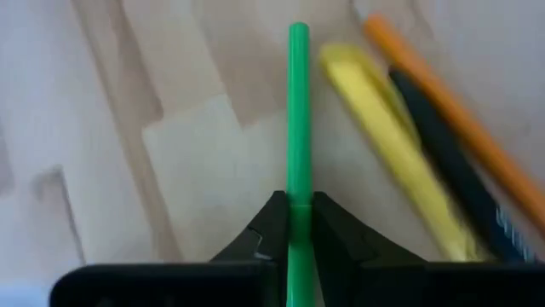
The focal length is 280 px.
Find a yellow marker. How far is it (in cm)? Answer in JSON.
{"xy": [379, 114], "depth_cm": 8.7}
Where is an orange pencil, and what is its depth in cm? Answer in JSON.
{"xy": [495, 158], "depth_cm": 8.1}
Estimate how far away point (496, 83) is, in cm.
8.4
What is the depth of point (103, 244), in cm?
9.5
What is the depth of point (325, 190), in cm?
8.9
